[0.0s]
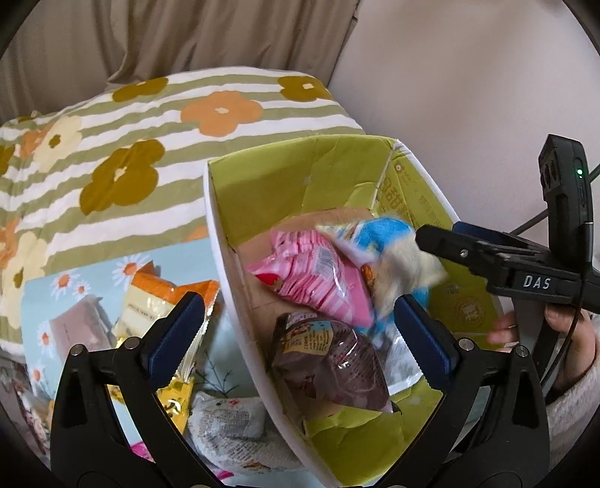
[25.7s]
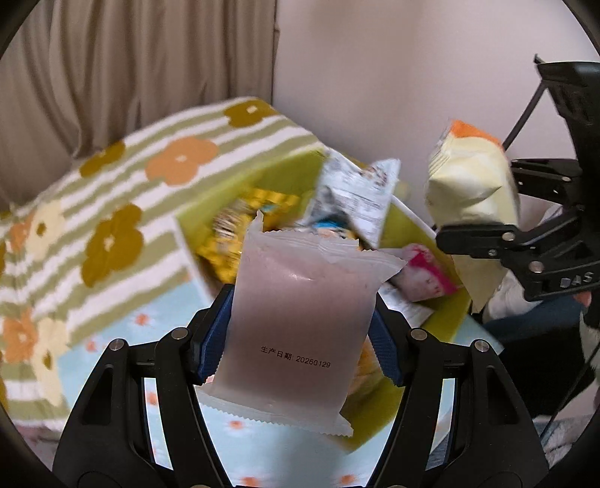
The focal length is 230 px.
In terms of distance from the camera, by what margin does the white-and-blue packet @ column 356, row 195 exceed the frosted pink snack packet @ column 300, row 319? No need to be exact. 17 centimeters
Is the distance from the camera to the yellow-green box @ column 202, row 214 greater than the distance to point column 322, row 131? no
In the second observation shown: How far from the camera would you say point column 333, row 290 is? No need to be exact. 9 centimeters
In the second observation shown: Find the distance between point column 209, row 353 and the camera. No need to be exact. 7 centimeters
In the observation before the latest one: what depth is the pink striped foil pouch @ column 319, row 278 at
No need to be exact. 20 centimeters
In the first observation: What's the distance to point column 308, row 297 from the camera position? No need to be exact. 20 centimeters
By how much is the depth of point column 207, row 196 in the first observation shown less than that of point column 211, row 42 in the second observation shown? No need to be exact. 66 centimeters
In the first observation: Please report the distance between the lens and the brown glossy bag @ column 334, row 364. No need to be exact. 16 centimeters
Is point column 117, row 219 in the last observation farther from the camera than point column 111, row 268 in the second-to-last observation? yes
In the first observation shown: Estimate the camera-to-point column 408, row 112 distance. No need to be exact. 76 centimeters
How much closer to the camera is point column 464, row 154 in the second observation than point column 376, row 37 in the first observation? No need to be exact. 64 centimeters
